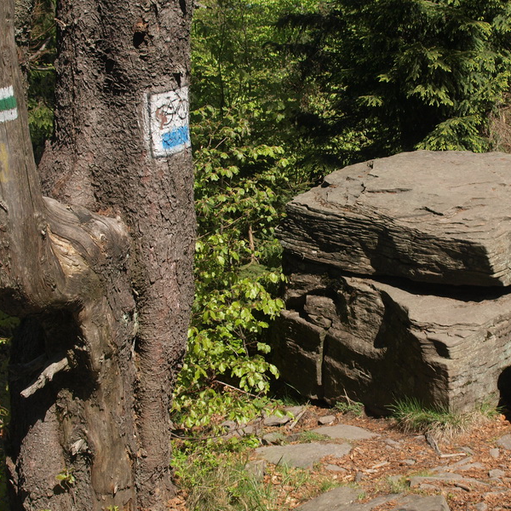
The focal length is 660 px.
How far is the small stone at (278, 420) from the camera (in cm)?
607.8
